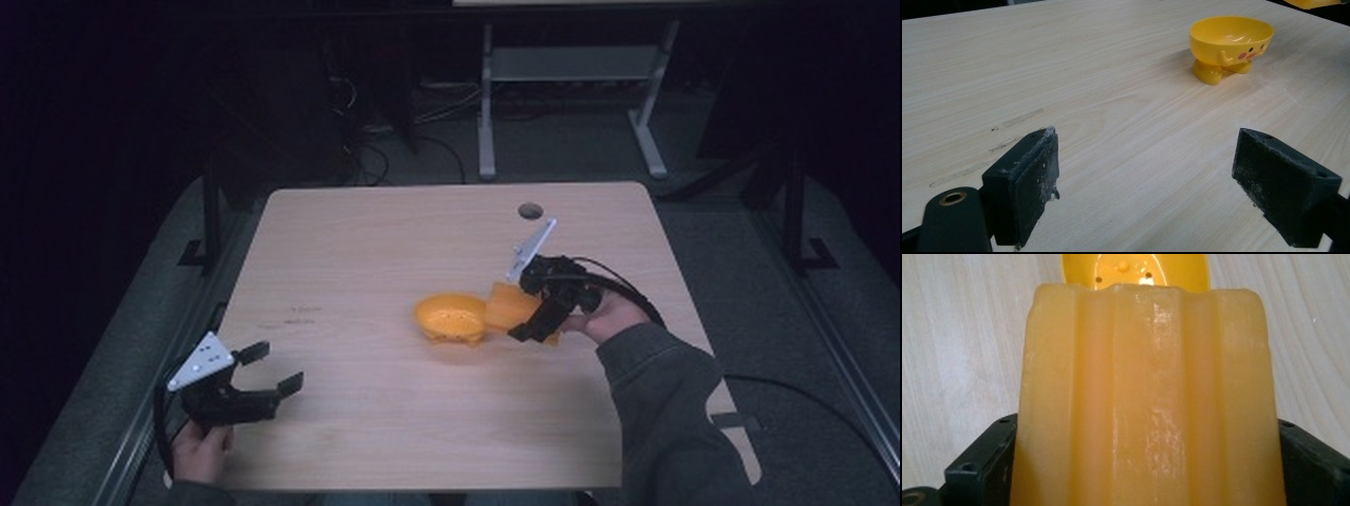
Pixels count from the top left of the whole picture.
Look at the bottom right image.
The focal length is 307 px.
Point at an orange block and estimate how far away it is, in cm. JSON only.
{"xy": [1150, 429], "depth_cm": 7.7}
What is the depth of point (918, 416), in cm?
19.8
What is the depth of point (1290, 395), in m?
0.209
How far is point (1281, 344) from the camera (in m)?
0.215
